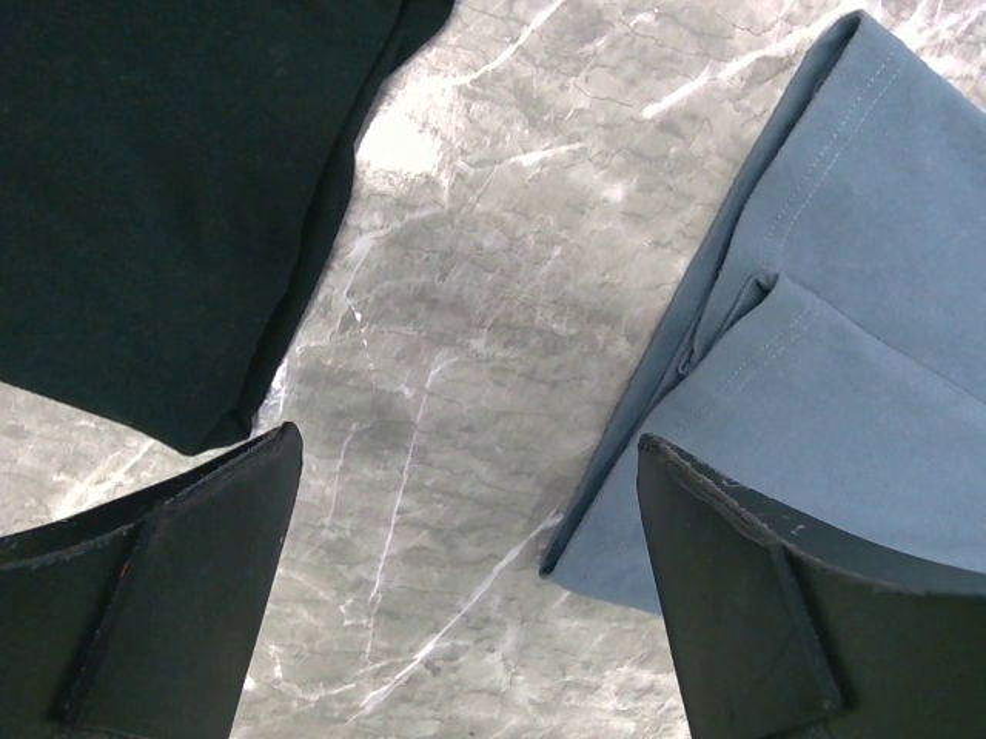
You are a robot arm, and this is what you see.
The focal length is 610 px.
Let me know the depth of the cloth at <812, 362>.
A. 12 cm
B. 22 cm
B. 22 cm

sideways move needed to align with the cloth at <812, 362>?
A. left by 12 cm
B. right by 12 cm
B. right by 12 cm

